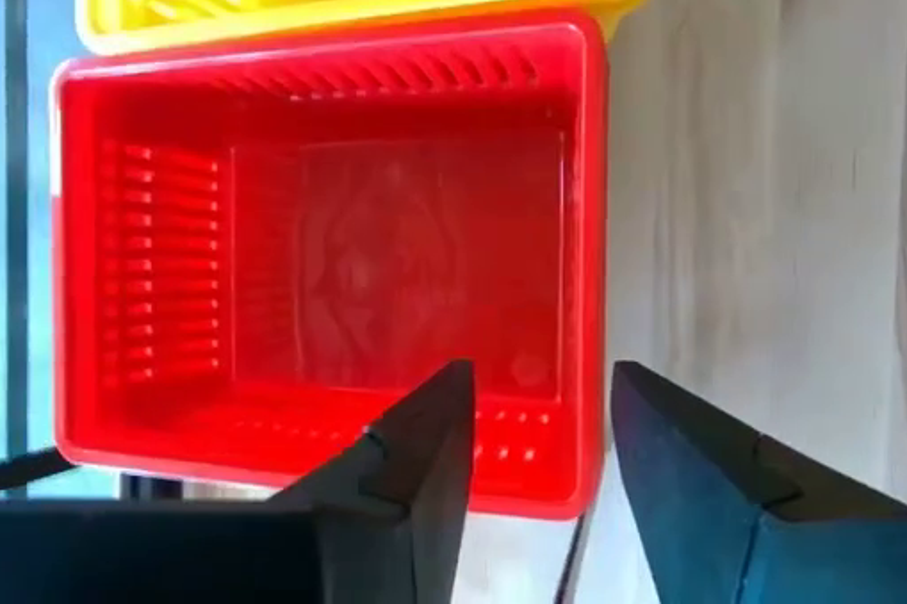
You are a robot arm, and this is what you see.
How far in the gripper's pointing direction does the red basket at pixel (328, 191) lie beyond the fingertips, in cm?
13.9 cm in the pointing direction.
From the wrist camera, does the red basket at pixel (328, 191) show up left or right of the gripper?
For the red basket at pixel (328, 191), it's left.
